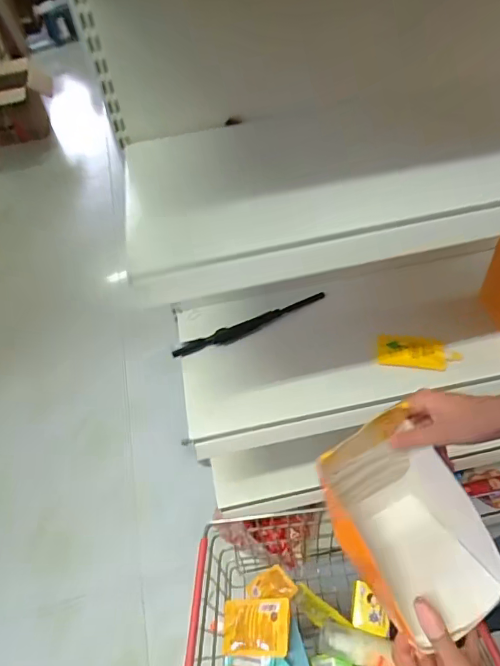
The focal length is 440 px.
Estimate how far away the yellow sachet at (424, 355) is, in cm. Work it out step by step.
Edges: (376, 348), (461, 358)
Actual size ≈ 14.7 cm
Apparent size = sqrt((461 - 376)^2 + (358 - 348)^2) = 86 px
Depth = focal length * actual size / apparent size = 440 * 14.7 / 86 = 75.2 cm
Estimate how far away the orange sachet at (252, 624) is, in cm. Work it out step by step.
Edges: (222, 628), (290, 628)
Actual size ≈ 10.1 cm
Apparent size = 290 - 222 = 68 px
Depth = focal length * actual size / apparent size = 440 * 10.1 / 68 = 65.4 cm
